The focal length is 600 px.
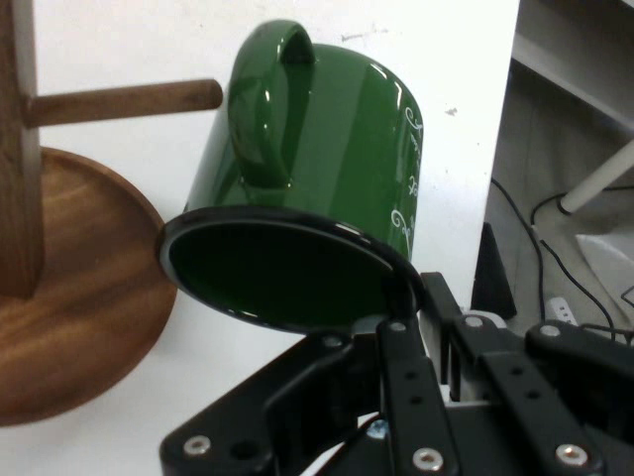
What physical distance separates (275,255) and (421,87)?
0.986ft

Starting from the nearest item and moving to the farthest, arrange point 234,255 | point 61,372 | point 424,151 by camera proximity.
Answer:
point 234,255 → point 61,372 → point 424,151

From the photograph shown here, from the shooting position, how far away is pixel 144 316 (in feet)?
1.009

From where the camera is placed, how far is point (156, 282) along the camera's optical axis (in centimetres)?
31.9

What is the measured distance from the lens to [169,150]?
36.9 centimetres

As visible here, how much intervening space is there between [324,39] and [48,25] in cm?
19.7

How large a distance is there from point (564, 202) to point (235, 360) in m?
1.098

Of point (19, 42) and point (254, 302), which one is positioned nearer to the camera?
point (19, 42)

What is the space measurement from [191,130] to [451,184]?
0.627 feet

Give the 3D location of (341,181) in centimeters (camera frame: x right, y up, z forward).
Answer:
(0.7, 1.6, 17.2)

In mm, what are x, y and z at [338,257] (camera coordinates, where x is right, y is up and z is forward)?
(8, -8, 228)

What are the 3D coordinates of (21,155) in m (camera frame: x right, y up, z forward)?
(-0.101, 0.028, 0.206)

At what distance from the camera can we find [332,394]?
139 millimetres

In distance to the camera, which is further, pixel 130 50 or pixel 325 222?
pixel 130 50

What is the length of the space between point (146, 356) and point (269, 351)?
0.066 meters

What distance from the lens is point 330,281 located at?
9.06 inches

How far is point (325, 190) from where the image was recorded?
0.168 meters

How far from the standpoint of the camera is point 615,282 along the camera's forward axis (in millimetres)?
1188

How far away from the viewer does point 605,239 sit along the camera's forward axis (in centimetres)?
117.4

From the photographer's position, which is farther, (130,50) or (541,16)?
(541,16)

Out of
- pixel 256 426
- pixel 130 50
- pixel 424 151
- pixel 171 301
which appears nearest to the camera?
pixel 256 426

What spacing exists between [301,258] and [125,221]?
0.464 feet

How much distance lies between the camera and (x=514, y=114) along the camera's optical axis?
4.577 feet
